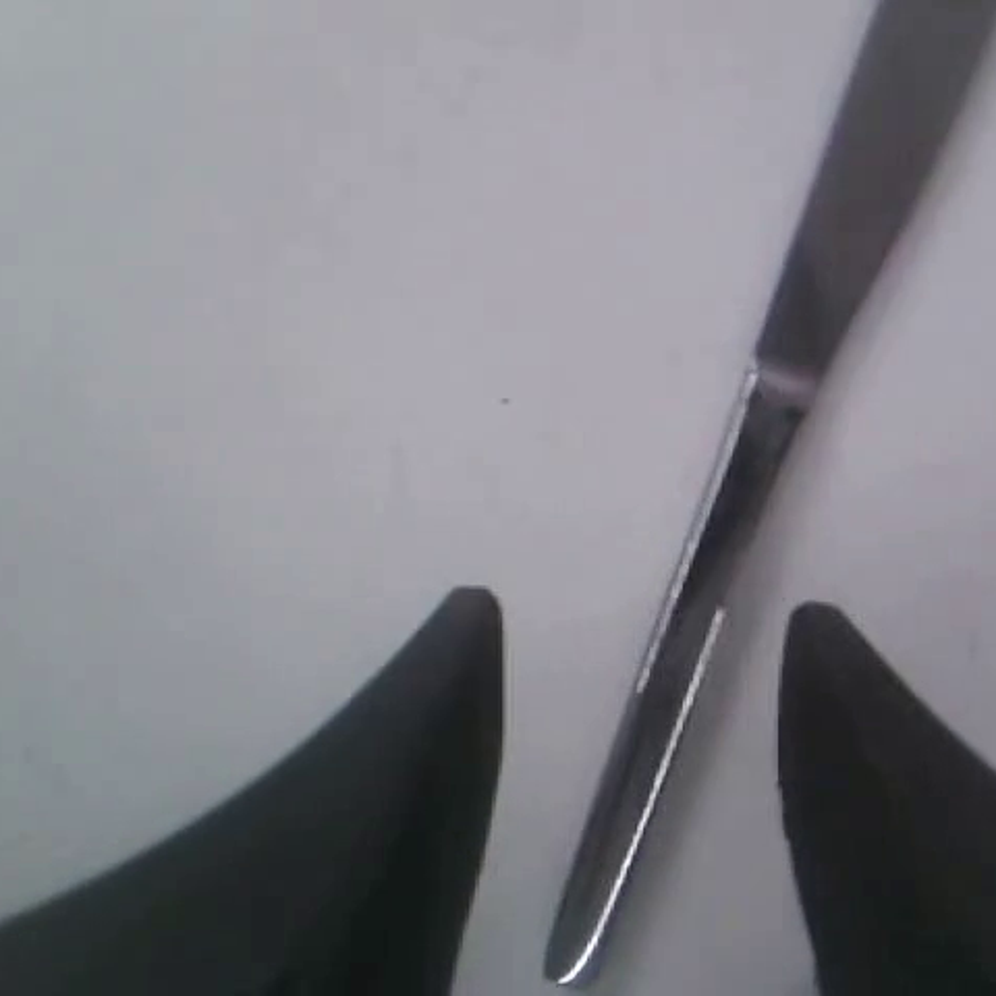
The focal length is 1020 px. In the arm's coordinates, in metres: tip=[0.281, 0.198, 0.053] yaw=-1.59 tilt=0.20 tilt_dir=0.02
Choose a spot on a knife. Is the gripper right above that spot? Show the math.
Knife: at (924, 46)
Where the gripper would land: (640, 587)
Error right in the picture ≈ 0.042 m
Error up in the picture ≈ 0.089 m
Picture right, in the arm's axes = (cos(yaw), sin(yaw)) = (cos(-1.59), sin(-1.59)) = (-0.019, -1.000)
Picture up, in the arm's axes = (-sin(yaw), cos(yaw)) = (1.000, -0.019)
Move = error right * picture right + error up * picture up = 0.042 * (-0.019, -1.000) + 0.089 * (1.000, -0.019) = (0.088, -0.044) m
Target = tip + move = (0.281, 0.198) + (0.088, -0.044) = (0.369, 0.154) m
Distance to move = sqrt(0.088^2 + (-0.044)^2) = 0.098 m
Lined up (within 0.02 m)? 0.098 >= 0.02, so no
